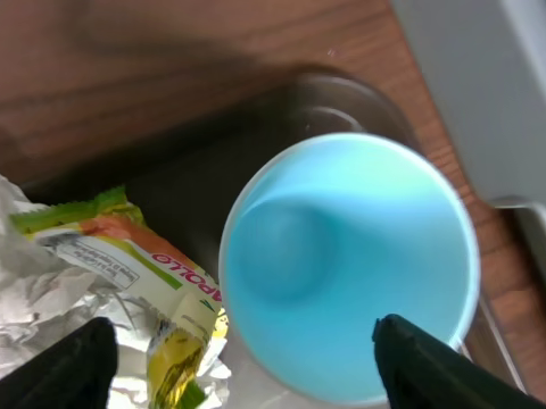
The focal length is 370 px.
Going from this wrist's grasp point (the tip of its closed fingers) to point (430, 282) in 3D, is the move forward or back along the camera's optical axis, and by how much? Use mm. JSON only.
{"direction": "forward", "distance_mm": 27}

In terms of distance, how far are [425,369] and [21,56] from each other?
211 mm

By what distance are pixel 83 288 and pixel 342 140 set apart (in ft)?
0.324

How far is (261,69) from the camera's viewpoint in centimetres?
19.9

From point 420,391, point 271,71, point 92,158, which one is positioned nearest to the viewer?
point 420,391

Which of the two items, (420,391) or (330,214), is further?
(330,214)

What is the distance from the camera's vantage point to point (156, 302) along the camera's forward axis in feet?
0.387

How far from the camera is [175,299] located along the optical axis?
0.394ft

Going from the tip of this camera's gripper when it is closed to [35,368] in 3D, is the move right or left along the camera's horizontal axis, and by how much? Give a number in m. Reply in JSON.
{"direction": "left", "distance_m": 0.034}

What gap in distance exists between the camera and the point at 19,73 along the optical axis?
0.171m

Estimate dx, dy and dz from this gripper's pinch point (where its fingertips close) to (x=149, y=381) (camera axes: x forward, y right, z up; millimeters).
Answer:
(28, -33, -27)

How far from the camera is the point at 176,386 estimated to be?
115 millimetres

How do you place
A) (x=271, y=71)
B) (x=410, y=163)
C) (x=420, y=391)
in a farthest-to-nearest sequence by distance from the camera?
(x=271, y=71)
(x=410, y=163)
(x=420, y=391)

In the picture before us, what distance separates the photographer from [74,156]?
0.172 meters

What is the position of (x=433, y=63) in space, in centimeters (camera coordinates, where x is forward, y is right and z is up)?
(21.3, 8.9, 7.9)

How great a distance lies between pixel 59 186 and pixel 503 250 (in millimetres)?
239

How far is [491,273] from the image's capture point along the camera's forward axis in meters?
0.214

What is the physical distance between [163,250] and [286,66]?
4.88 inches

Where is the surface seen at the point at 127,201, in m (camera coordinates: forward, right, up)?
(0.175, -0.071, 0.001)

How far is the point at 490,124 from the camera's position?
19.6 centimetres

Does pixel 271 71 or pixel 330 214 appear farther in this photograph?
pixel 271 71

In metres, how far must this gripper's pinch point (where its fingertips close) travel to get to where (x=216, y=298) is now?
0.032

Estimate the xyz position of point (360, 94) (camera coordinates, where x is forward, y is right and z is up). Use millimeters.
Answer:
(207, 47, 60)

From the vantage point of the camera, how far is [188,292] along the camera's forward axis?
0.123 metres

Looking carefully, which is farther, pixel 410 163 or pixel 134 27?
pixel 134 27

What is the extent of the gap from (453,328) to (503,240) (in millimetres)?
134

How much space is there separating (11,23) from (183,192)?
0.396 ft
